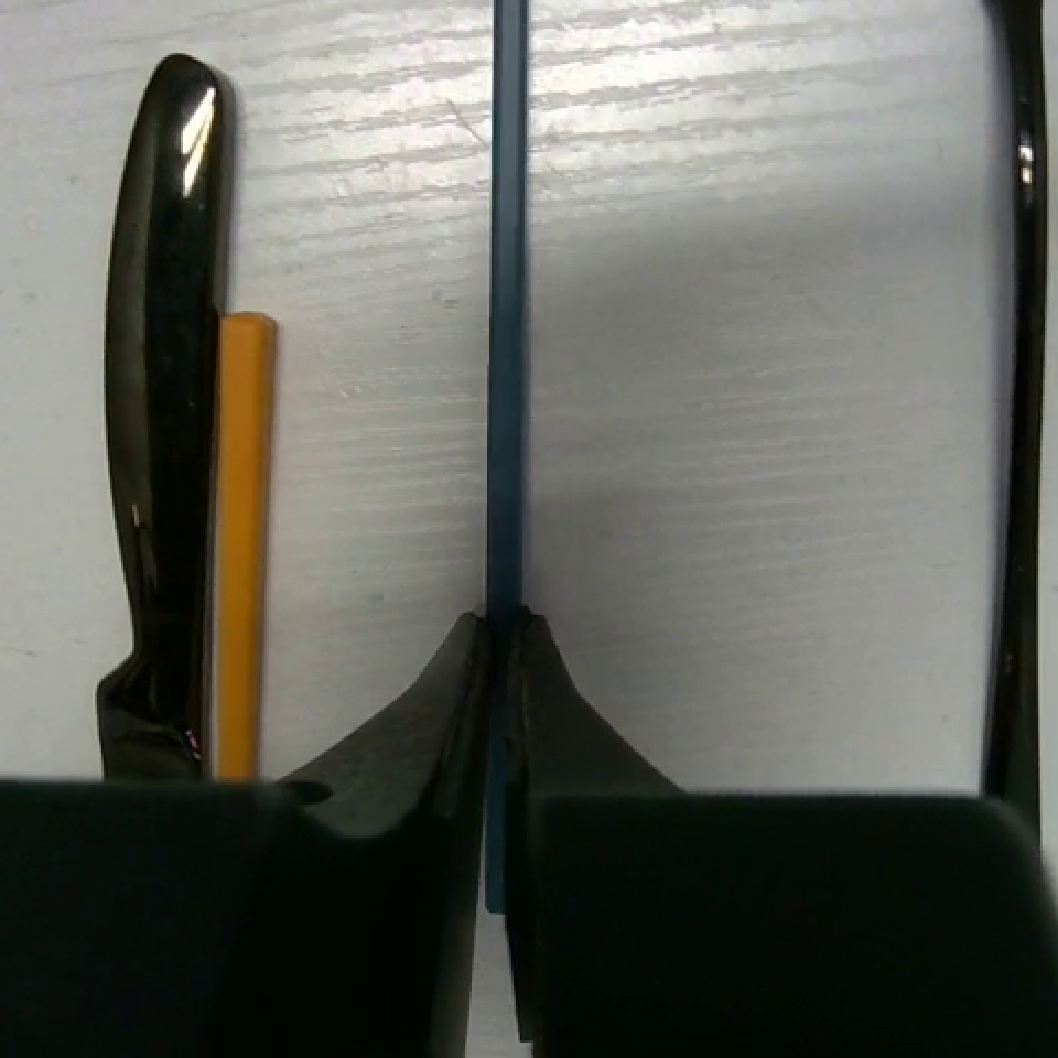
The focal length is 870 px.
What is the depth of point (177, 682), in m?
0.15
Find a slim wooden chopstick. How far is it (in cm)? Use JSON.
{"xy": [245, 336], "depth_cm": 13.1}
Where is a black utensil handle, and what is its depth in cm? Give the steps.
Location: (173, 210)
Edge pixels: (106, 414), (214, 419)
Size in the image = sqrt((214 - 106)**2 + (419 - 414)**2) = 108 px
True size ~ 1.7 cm
Depth = focal length * true size / size in the image = 870 * 1.7 / 108 = 13.7 cm
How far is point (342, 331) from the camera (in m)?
0.13
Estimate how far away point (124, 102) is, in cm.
12.5
